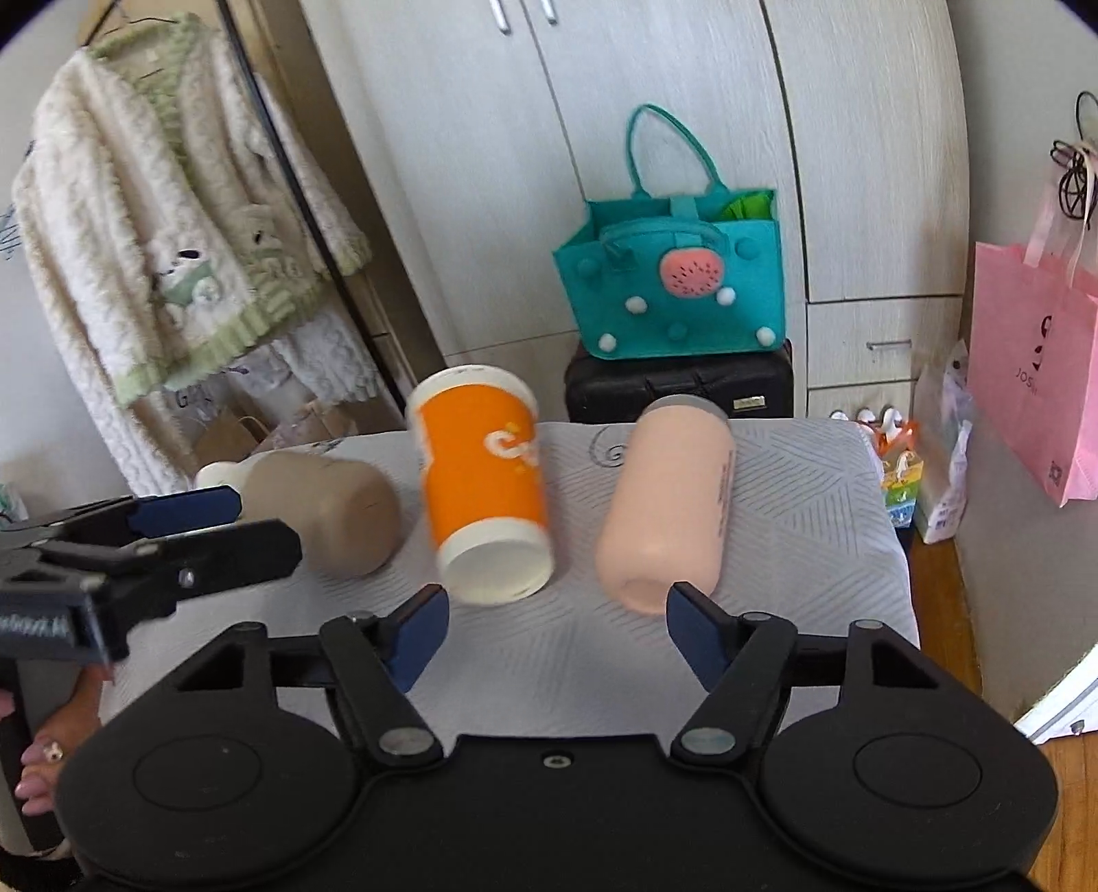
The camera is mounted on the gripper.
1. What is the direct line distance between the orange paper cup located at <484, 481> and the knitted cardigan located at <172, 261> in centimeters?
Estimated: 66.6 centimetres.
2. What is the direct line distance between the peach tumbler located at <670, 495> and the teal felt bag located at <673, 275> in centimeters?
Estimated: 44.4 centimetres.
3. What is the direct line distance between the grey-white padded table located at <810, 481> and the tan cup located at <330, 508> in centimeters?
Estimated: 29.6 centimetres.
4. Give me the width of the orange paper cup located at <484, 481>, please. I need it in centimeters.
That'd be about 7.0 centimetres.
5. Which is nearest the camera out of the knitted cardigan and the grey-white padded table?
The closer one is the grey-white padded table.
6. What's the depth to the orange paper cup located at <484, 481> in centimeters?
It's roughly 26.9 centimetres from the lens.
